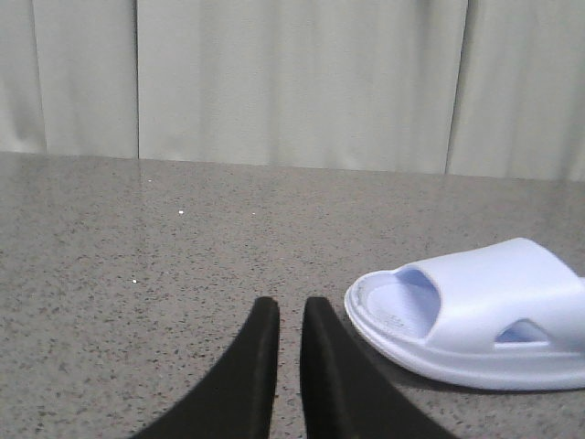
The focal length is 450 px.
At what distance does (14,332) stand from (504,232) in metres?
0.430

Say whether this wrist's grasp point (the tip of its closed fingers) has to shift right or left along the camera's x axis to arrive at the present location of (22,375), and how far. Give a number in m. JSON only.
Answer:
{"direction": "left", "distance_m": 0.137}

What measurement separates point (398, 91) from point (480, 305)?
0.435 m

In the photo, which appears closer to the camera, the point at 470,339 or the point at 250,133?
the point at 470,339

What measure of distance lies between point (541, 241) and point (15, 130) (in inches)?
25.49

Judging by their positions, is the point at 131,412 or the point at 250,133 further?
the point at 250,133

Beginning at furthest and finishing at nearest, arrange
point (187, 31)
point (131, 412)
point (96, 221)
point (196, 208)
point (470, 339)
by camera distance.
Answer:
point (187, 31), point (196, 208), point (96, 221), point (470, 339), point (131, 412)

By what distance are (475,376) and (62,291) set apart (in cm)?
26.1

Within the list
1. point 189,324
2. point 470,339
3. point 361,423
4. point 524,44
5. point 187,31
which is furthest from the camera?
point 524,44

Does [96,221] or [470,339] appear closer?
[470,339]

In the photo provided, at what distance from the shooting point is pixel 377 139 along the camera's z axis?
64.6 centimetres

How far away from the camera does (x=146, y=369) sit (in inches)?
9.51

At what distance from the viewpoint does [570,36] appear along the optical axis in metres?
0.641

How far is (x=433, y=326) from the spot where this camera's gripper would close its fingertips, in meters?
0.152

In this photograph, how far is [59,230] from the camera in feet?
1.291

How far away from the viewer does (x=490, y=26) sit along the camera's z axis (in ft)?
1.966

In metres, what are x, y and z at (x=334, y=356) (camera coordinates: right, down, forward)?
(0.008, 0.029, 0.084)

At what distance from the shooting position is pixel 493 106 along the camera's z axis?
25.09 inches

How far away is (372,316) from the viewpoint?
0.251 metres

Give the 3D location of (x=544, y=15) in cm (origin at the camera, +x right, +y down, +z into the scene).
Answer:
(35.2, -26.0, 63.6)

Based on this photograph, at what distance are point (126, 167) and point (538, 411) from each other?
1.672 ft

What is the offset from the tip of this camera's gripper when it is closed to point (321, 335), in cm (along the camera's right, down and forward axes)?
(0.6, -0.6, -2.5)

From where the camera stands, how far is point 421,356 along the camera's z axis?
0.237 metres

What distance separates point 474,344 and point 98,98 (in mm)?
538

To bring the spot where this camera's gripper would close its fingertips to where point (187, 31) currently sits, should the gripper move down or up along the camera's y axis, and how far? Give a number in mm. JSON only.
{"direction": "up", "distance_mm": 245}

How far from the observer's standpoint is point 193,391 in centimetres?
7.2

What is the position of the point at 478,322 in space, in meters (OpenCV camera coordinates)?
(0.098, 0.064, 0.239)
